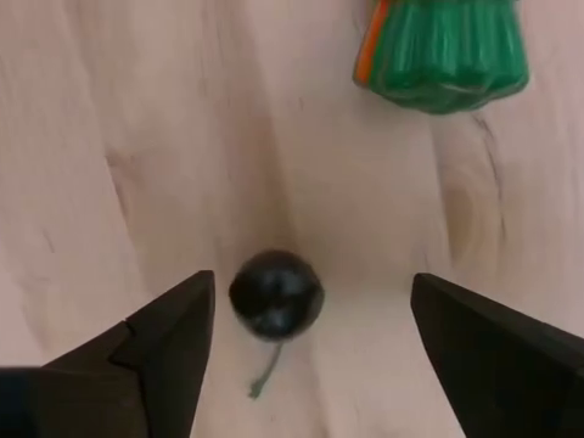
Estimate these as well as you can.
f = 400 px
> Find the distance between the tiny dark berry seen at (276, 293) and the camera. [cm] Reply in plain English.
The depth of the tiny dark berry seen at (276, 293) is 10.4 cm.
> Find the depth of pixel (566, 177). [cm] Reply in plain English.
Pixel (566, 177) sits 11.0 cm from the camera.
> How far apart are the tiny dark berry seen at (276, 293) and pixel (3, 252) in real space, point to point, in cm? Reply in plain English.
Between the tiny dark berry seen at (276, 293) and pixel (3, 252), the distance is 9.7 cm.
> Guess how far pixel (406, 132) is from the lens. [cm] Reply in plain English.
The distance from the camera to pixel (406, 132) comes out to 11.0 cm.
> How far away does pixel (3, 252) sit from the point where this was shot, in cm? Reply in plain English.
The camera is separated from pixel (3, 252) by 12.7 cm.
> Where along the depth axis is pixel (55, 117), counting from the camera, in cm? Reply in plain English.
The distance from the camera to pixel (55, 117) is 11.7 cm.
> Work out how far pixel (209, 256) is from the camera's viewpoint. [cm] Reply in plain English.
The distance from the camera to pixel (209, 256) comes out to 12.2 cm.
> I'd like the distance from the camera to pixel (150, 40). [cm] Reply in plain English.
Pixel (150, 40) appears at a camera distance of 11.1 cm.
